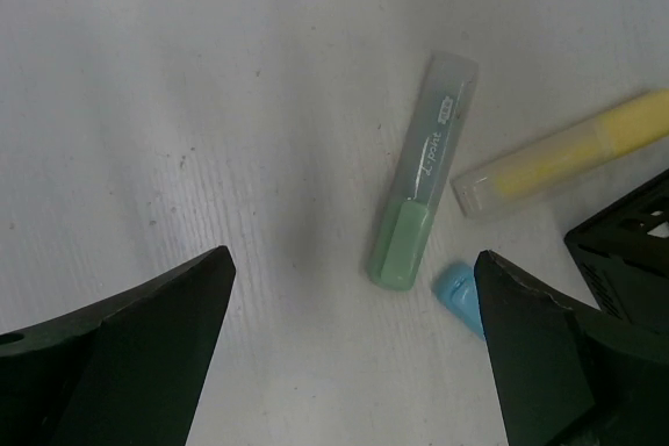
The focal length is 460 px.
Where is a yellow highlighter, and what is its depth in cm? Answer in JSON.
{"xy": [628, 127], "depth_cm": 22.0}
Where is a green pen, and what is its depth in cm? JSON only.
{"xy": [447, 88], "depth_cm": 22.2}
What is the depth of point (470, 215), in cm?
23.1
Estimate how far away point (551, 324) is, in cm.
9.0
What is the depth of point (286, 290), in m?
0.231
